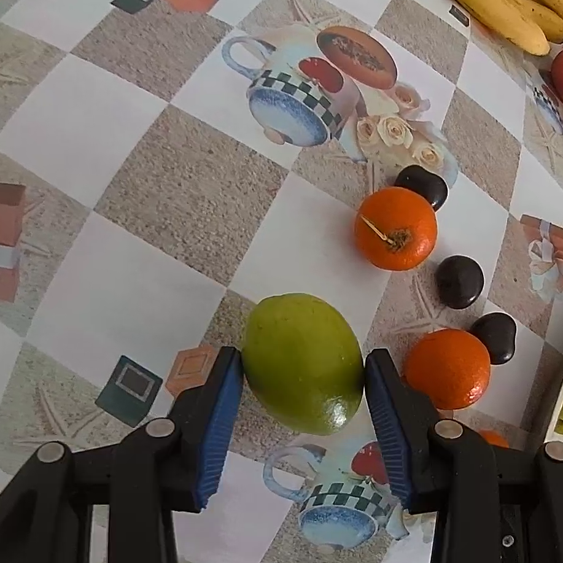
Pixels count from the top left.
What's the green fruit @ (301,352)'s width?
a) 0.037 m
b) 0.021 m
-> a
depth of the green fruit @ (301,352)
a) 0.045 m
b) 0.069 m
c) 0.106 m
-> c
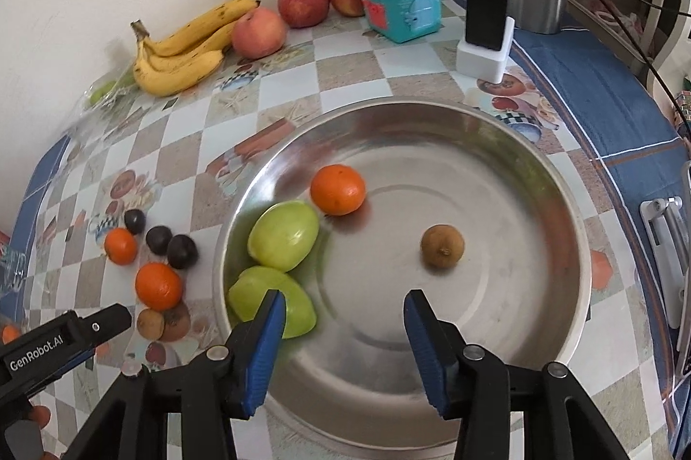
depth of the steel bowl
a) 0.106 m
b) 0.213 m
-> b
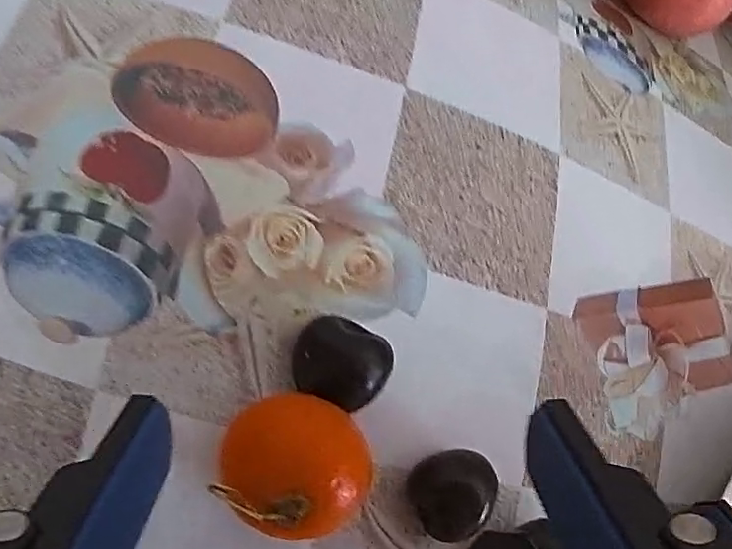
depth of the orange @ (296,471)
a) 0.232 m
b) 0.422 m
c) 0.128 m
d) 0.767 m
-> c
